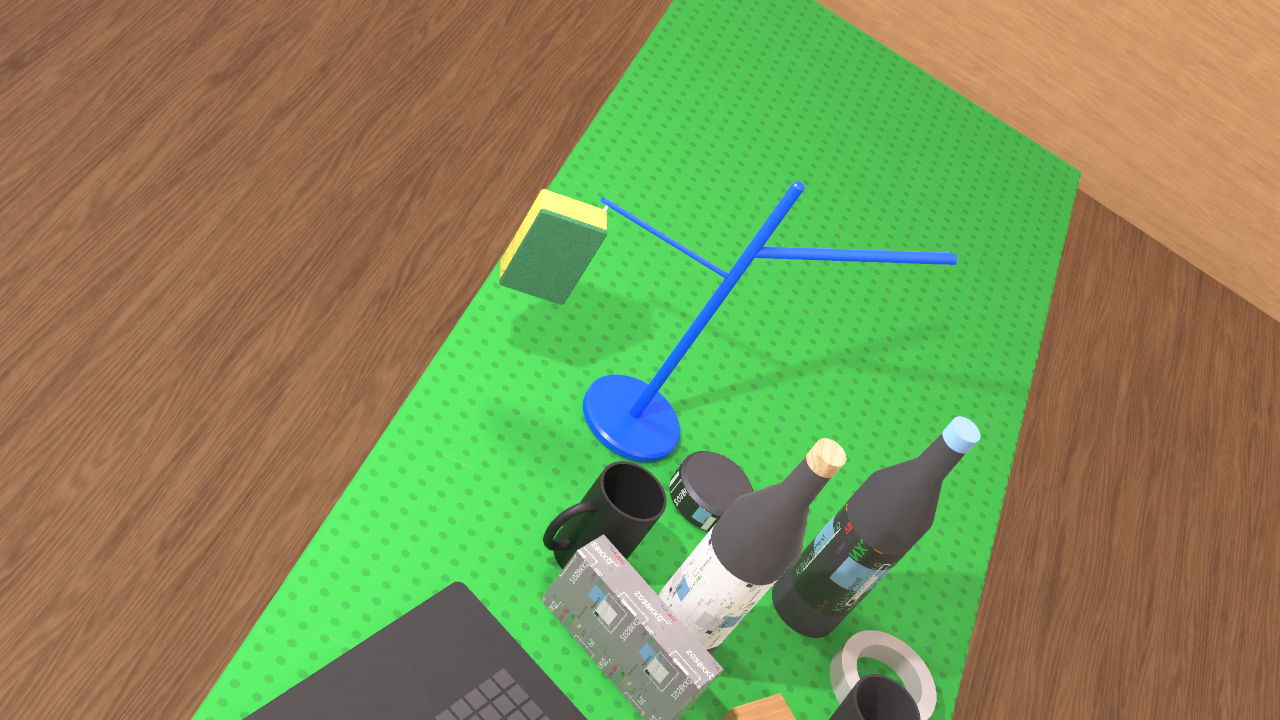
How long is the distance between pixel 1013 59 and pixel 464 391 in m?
2.90

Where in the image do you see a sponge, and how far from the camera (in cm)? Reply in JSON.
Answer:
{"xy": [553, 247], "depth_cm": 173.2}

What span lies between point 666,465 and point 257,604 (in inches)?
39.28

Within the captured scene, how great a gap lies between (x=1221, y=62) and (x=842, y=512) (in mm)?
2868

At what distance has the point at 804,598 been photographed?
6.049 feet

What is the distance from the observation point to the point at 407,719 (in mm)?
1578

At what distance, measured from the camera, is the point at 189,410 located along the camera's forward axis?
2.88 meters

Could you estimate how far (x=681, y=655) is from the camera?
166.6 centimetres

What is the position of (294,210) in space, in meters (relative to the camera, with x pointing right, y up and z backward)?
(-0.612, 0.265, -3.278)

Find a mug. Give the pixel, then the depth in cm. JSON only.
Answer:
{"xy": [604, 517], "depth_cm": 172.3}

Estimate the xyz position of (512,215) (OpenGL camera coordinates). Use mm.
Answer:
(-244, 276, -3540)

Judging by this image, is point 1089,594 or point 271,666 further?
point 1089,594

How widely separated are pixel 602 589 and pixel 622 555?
7.6 centimetres

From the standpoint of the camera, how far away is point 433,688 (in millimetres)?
1610

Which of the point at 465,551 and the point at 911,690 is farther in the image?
the point at 911,690

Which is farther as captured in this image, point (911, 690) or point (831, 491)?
point (831, 491)

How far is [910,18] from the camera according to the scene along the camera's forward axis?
448.6 cm

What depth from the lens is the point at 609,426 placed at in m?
1.92

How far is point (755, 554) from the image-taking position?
5.387ft
